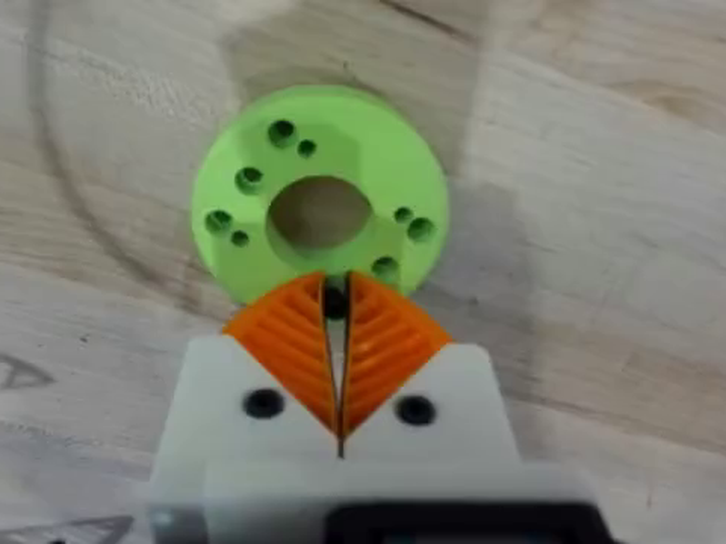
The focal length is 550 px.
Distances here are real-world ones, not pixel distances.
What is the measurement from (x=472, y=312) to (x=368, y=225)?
0.215 ft

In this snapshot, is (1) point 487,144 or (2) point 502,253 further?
(2) point 502,253

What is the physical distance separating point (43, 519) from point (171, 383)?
0.416 ft

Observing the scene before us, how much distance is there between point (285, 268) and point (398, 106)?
0.07 meters

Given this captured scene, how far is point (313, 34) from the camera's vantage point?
176 mm

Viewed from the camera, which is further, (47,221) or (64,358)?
(64,358)

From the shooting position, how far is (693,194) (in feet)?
0.72

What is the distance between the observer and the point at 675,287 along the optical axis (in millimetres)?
242

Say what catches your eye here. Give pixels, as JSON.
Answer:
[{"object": "lime-green ring disc", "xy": [319, 198]}, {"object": "small dark screw", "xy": [331, 302]}]

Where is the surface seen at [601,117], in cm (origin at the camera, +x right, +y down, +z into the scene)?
(8.3, -5.5, 19.9)

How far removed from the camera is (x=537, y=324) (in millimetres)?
246

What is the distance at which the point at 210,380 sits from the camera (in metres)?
0.14

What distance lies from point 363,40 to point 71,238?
5.12 inches

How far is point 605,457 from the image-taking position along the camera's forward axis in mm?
296

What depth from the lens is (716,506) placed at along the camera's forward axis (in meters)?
0.33

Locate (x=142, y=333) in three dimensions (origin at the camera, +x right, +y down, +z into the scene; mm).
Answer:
(-94, 26, 230)

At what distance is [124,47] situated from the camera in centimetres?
17.2

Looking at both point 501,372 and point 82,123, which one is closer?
point 82,123
